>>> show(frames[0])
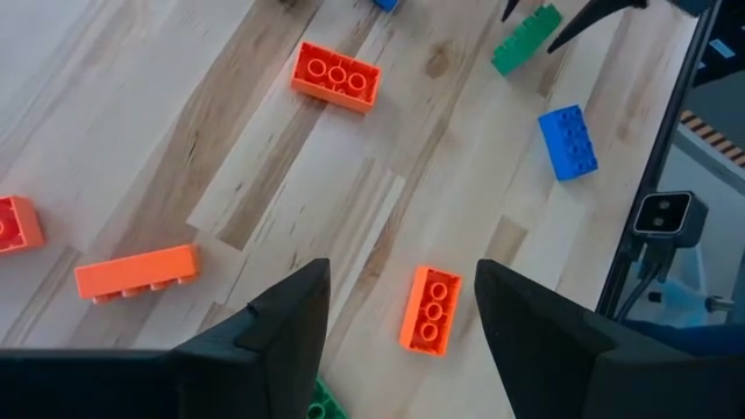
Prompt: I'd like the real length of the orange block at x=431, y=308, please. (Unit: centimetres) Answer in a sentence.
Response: The overall length of the orange block at x=431, y=308 works out to 6.5 cm.

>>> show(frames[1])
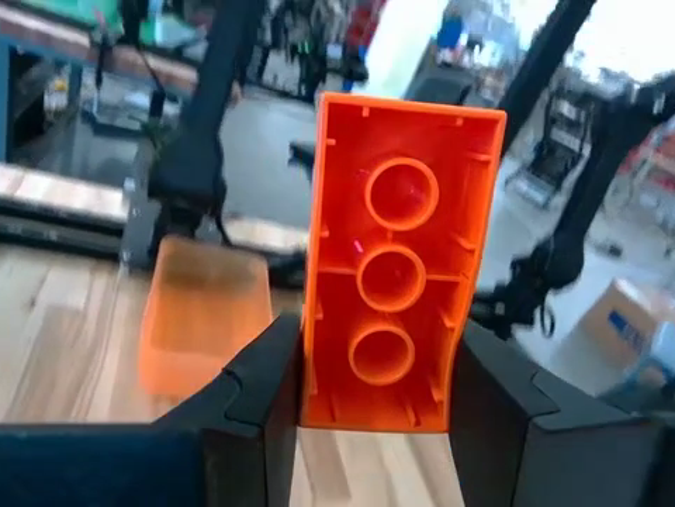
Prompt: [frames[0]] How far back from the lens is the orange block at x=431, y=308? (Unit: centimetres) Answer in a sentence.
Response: The image puts the orange block at x=431, y=308 at a depth of 30.3 cm.

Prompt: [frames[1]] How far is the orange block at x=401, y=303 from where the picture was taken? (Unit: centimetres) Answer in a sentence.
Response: In camera coordinates, the orange block at x=401, y=303 has a depth of 8.9 cm.

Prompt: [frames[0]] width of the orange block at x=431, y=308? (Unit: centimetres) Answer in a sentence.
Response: Side to side, the width of the orange block at x=431, y=308 is about 3.8 cm.

